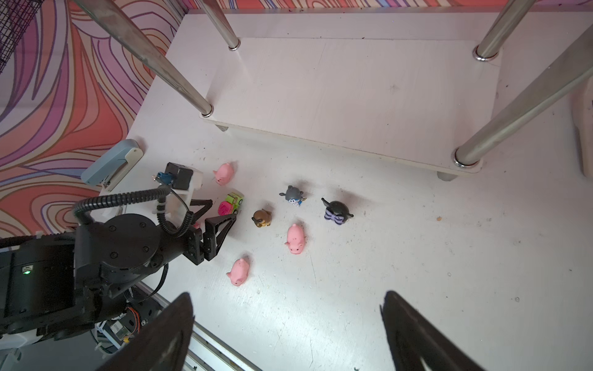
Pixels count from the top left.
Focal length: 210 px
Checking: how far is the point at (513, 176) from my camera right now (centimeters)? 32
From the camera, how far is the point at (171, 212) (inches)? 12
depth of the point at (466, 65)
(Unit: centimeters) 32
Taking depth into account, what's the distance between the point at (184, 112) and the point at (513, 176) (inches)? 28
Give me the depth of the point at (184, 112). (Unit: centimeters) 57
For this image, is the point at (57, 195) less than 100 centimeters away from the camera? yes
